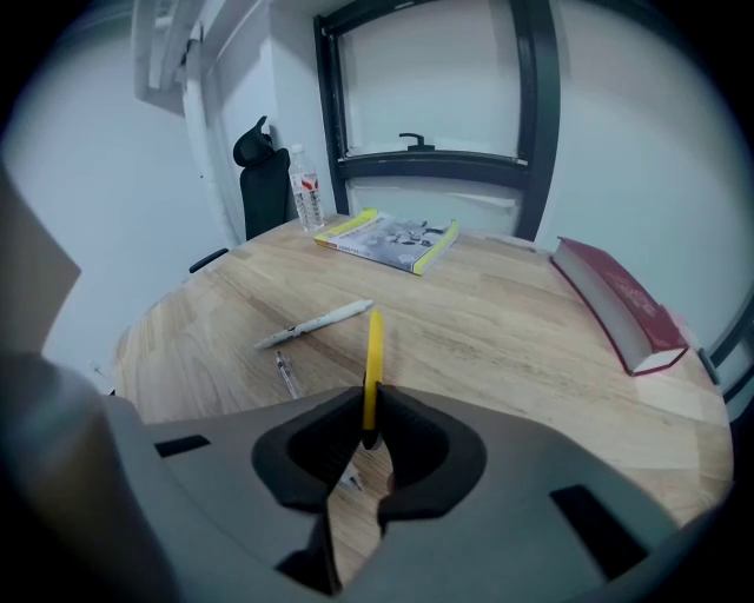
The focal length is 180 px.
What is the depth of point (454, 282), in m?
0.242
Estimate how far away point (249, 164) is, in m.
0.654
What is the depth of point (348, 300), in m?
0.229
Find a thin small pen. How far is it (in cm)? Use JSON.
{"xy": [286, 375], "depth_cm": 15.3}
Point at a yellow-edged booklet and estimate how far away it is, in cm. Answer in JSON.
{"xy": [389, 239], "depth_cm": 33.3}
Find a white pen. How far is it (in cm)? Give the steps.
Pixel: (316, 323)
Opposite edges: (254, 347), (372, 301)
Apparent size = sqrt((372 - 254)^2 + (347 - 301)^2) = 127 px
Real size: about 14.7 cm
Depth = focal length * real size / apparent size = 180 * 14.7 / 127 = 20.8 cm
